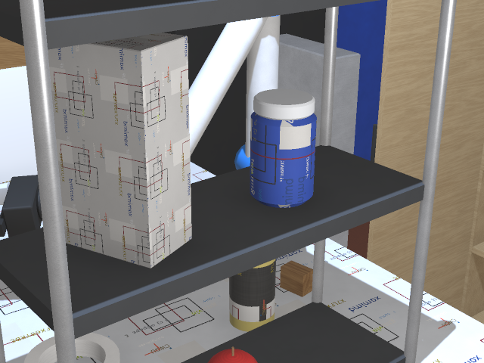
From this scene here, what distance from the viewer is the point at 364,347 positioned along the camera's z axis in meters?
0.904

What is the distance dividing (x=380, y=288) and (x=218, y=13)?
0.612 m

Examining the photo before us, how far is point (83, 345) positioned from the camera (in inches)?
35.69

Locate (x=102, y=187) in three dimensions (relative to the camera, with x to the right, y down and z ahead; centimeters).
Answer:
(-11.5, 0.5, 62.6)

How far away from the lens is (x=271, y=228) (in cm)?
70.2

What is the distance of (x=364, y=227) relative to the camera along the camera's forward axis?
2607mm

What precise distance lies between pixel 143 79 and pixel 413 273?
42.4 cm

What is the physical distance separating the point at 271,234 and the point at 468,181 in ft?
4.205

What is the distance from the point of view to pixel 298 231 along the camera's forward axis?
697 millimetres

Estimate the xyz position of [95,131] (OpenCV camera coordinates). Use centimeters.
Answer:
(-11.8, -4.0, 60.9)

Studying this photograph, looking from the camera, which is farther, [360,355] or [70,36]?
[360,355]

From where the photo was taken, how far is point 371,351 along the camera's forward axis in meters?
0.897

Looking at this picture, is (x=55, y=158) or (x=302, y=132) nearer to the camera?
(x=55, y=158)

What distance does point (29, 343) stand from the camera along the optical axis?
0.936 meters

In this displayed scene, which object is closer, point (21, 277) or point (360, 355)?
point (21, 277)

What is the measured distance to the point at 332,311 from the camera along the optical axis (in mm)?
975

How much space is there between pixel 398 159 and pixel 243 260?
1055 mm
